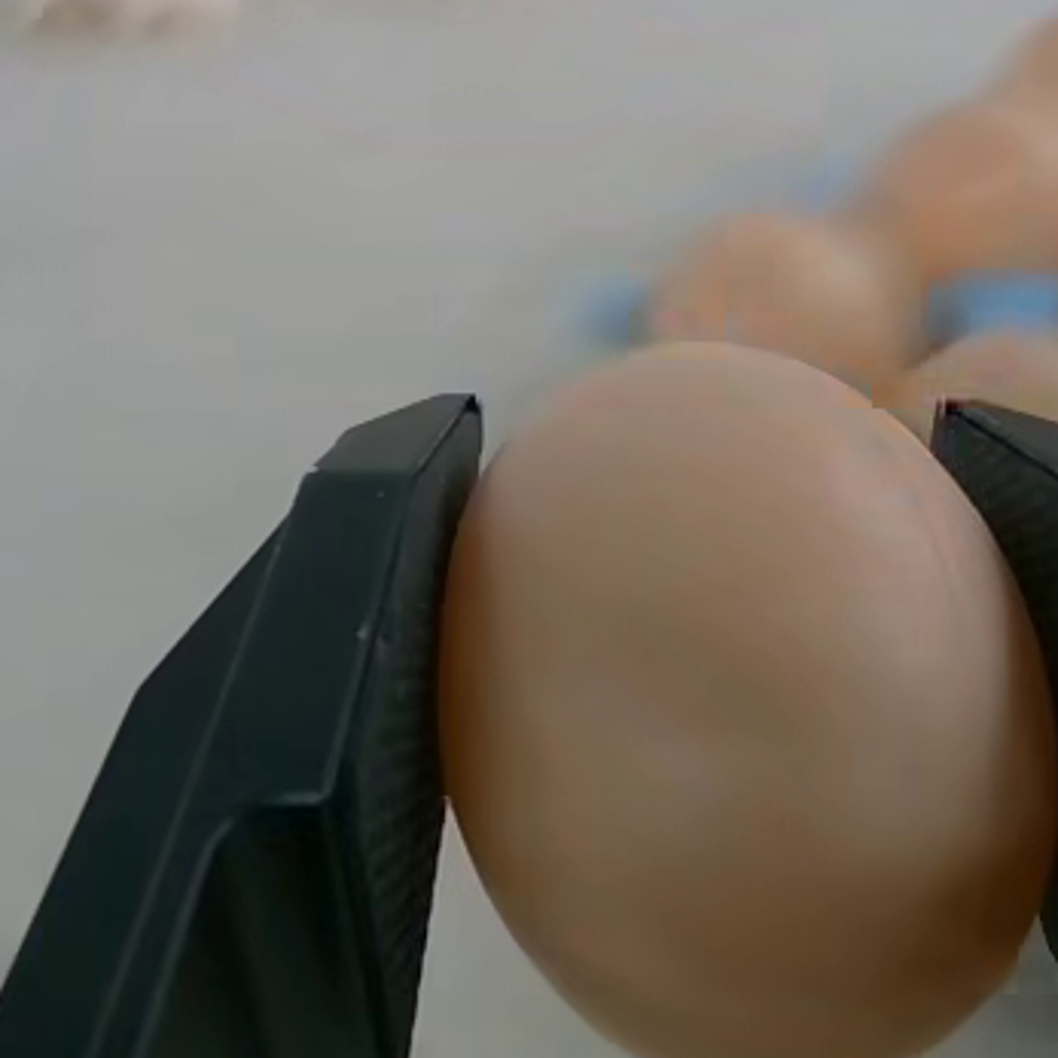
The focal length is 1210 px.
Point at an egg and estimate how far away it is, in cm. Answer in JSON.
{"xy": [745, 718], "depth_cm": 7.0}
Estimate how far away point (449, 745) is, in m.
0.08
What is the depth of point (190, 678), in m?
0.07
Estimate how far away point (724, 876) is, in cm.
6.8
